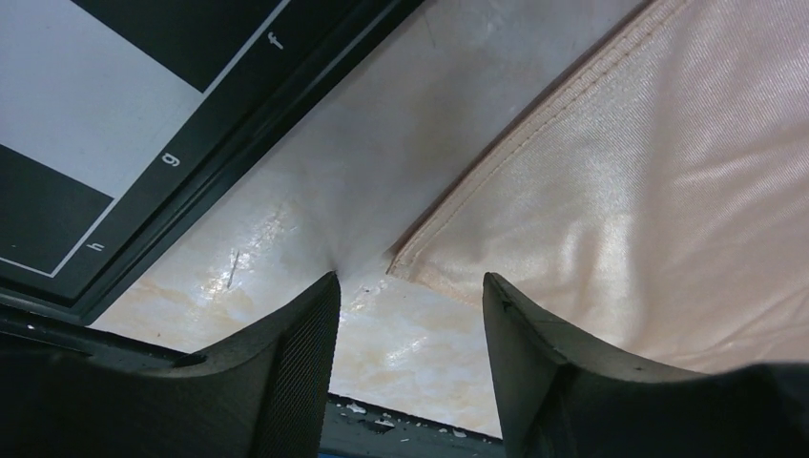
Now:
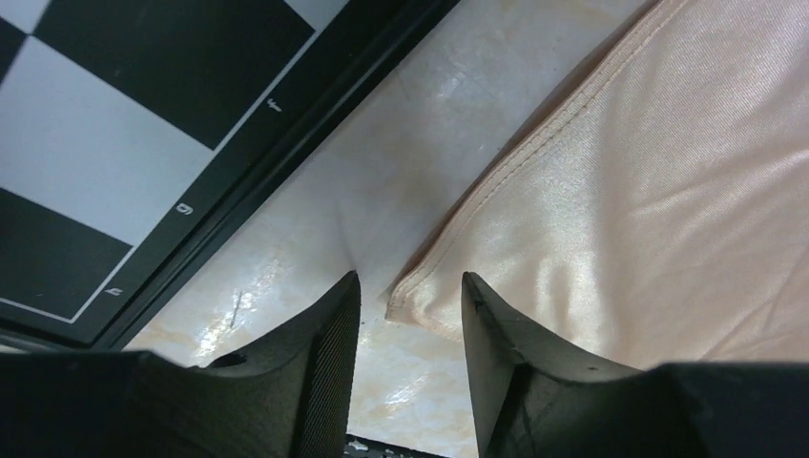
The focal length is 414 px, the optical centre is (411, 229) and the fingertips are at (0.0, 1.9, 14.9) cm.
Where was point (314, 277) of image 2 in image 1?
[317, 240]
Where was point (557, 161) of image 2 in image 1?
[601, 110]
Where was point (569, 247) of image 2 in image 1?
[603, 210]
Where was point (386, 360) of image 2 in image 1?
[390, 328]
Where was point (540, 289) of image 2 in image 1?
[566, 256]
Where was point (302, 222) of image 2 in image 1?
[306, 181]
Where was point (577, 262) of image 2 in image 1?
[610, 227]
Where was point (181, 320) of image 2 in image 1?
[175, 277]
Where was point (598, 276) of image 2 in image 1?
[631, 243]
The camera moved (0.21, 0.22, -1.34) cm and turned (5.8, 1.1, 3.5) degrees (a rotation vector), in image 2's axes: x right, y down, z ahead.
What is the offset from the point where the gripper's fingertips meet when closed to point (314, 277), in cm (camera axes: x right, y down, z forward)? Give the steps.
In image 1: (317, 240)
Lens distortion: small
Corrected for the turn = (317, 240) rotated by (-5.8, -1.1, -3.5) degrees = (310, 288)
Disparity in y = 288 − 277 = 11 px
Pixels from centre = 288 − 229 = 59 px
Depth = (focal length × move down − pixels from centre × move ahead) ÷ disparity = (414 × 0.22 − 59 × (-1.34)) ÷ 11 = (91.08 − (-79.06)) ÷ 11 = 170.14 ÷ 11 = 15.5 cm
Right of the camera = (x − centre x) × depth ÷ focal length = (314 − 411) × 15.5 ÷ 414 = -3.6 cm
Down from the camera = (y − centre y) × depth ÷ focal length = (277 − 229) × 15.5 ÷ 414 = 1.8 cm
From the fingertips = (right, down, depth) − fingertips = (-3.6, 1.8, 15.5) − (0.0, 1.9, 14.9) = (-3.6, -0.1, 0.6) cm
Between the fingers? maybe
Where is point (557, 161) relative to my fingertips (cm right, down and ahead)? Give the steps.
In image 1: (601, 110)
Lens distortion: small
Corrected for the turn = (601, 110) rotated by (-5.8, -1.1, -3.5) degrees = (581, 144)
Disparity in x = 581 − 557 = 24 px
Pixels from centre = 581 − 411 = 170 px
Depth = (focal length × move right − pixels from centre × move ahead) ÷ disparity = (414 × 0.21 − 170 × (-1.34)) ÷ 24 = (86.94 − (-227.8)) ÷ 24 = 314.74 ÷ 24 = 13.1 cm
Right of the camera = (x − centre x) × depth ÷ focal length = (557 − 411) × 13.1 ÷ 414 = 4.6 cm
Down from the camera = (y − centre y) × depth ÷ focal length = (161 − 229) × 13.1 ÷ 414 = -2.2 cm
From the fingertips = (right, down, depth) − fingertips = (4.6, -2.2, 13.1) − (0.0, 1.9, 14.9) = (4.6, -4.1, -1.8) cm
Between the fingers? no
